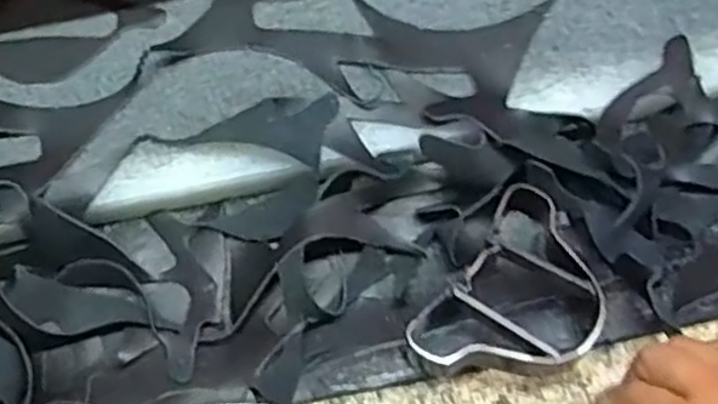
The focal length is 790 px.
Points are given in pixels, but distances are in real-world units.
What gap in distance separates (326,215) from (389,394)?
0.118 meters

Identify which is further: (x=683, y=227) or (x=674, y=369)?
(x=683, y=227)

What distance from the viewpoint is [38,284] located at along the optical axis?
19.69 inches

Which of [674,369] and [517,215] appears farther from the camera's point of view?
[517,215]

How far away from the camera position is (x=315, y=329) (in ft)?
1.617

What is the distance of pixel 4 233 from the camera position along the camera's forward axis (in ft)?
1.619

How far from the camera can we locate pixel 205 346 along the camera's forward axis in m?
0.493

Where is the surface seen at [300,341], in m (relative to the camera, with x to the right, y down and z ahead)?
(-0.036, 0.086, 0.487)

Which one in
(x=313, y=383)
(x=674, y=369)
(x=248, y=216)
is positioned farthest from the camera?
(x=248, y=216)

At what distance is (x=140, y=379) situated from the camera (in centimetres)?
50.9

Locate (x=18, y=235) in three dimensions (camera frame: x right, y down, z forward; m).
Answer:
(-0.216, 0.022, 0.494)

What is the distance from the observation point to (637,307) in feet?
1.635

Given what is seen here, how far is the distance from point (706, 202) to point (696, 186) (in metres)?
0.012

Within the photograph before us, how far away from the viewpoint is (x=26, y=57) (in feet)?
1.725

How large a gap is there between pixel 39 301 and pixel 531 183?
32.3 centimetres

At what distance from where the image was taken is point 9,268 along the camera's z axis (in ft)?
1.635

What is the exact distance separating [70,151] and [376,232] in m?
0.206

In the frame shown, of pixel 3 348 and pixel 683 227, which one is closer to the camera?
pixel 3 348

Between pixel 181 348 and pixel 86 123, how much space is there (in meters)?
0.161

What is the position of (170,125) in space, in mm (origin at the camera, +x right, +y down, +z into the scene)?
(-124, -50, 513)

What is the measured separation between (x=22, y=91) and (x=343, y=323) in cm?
26.3

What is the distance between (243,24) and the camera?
21.08 inches

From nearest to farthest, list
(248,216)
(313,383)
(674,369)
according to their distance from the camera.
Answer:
(674,369), (313,383), (248,216)
